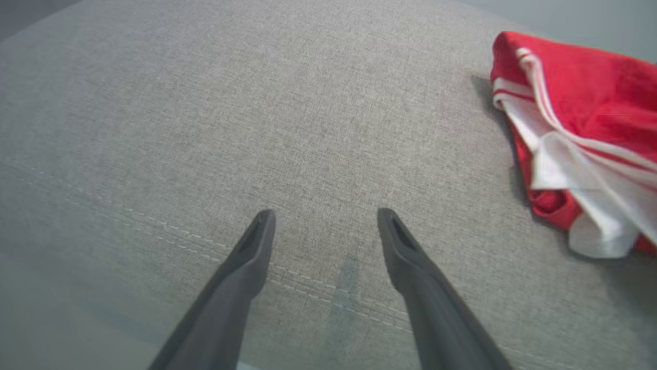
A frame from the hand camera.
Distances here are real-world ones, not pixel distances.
Tell me the distance between the spot at (387, 74) and the spot at (496, 215).
11.9cm.
Measure the straight-line distance from the spot at (581, 54) to the spot at (296, 51).
19.6cm.
What is the distance between the camera and the spot at (84, 46)?
16.5cm.
Could you estimate how far the spot at (581, 54) is from the camera?
16.1cm.
